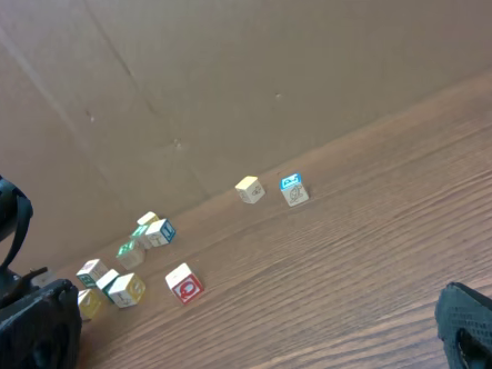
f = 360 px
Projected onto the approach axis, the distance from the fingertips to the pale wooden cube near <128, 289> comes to 28.6 cm.
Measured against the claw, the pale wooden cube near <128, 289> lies left.
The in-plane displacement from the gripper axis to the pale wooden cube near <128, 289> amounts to 18.3 cm to the left and 26.8 cm down.
